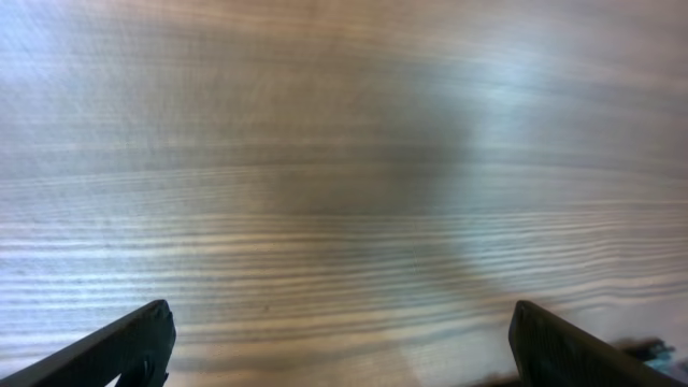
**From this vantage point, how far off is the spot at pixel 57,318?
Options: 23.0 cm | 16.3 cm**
23.0 cm

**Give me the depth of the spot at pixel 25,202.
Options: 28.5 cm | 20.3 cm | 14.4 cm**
20.3 cm

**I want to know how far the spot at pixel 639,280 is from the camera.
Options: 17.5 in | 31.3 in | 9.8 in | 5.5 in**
17.5 in

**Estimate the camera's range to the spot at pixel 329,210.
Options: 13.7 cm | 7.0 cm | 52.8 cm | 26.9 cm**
26.9 cm

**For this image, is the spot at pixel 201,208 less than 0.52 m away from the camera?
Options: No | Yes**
Yes

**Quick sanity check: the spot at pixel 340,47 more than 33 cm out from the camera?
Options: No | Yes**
No

